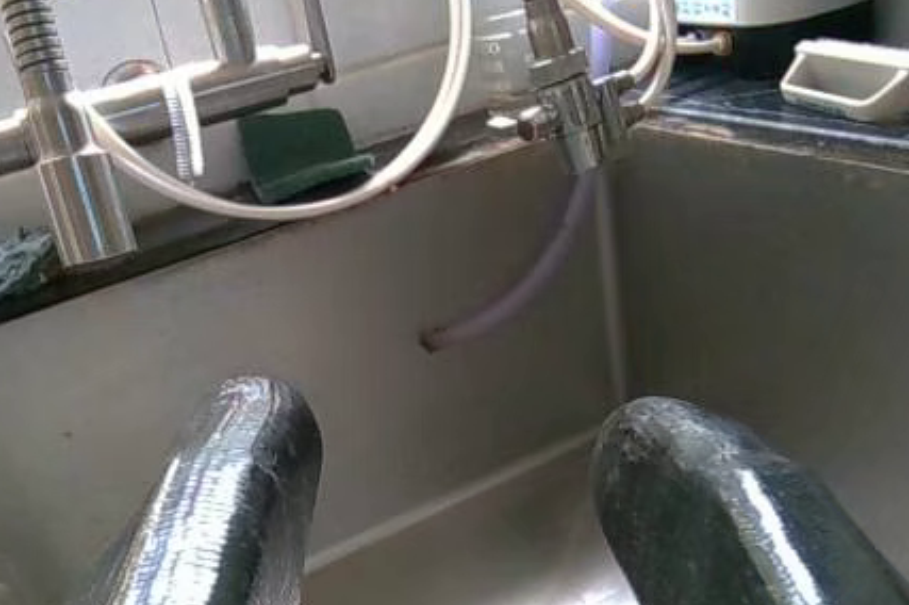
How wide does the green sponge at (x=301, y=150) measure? about 6.2 cm
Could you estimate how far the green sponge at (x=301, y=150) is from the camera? about 49.3 cm
